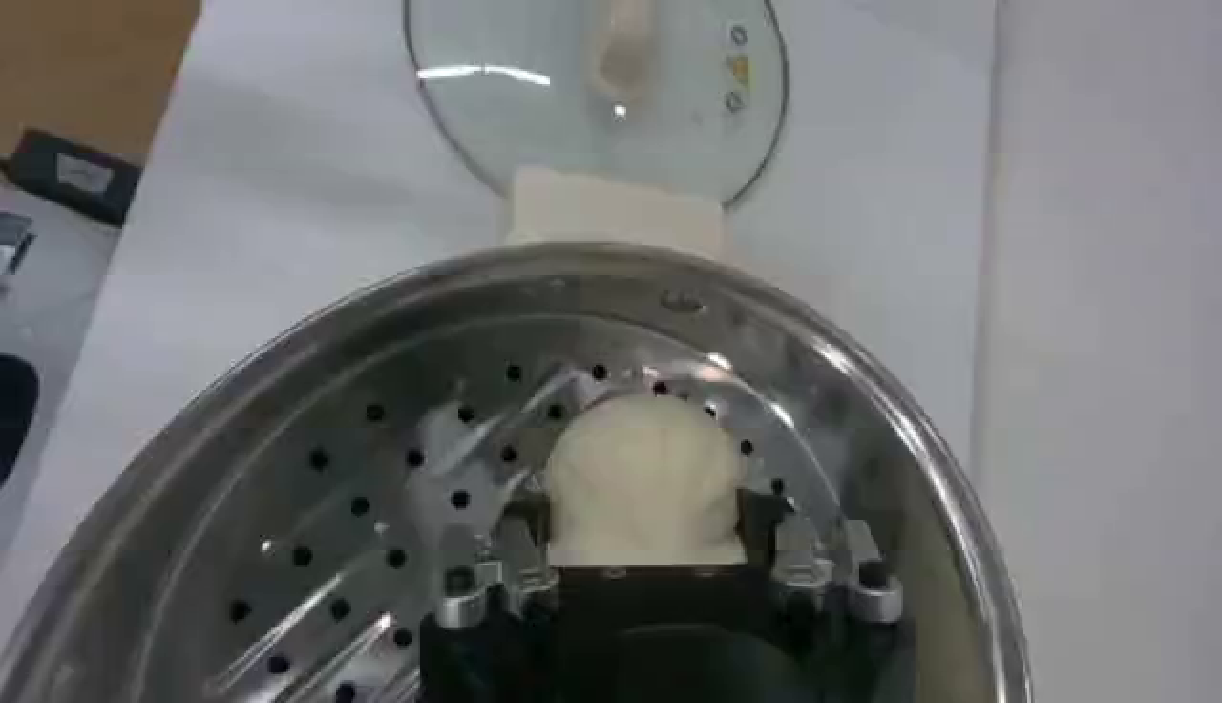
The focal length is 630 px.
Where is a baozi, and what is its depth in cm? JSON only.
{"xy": [644, 484], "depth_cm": 17.8}
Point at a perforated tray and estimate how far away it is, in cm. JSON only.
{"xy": [365, 526], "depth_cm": 22.3}
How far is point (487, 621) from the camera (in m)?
0.121
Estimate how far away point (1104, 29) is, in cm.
47.4
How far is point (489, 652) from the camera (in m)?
0.115
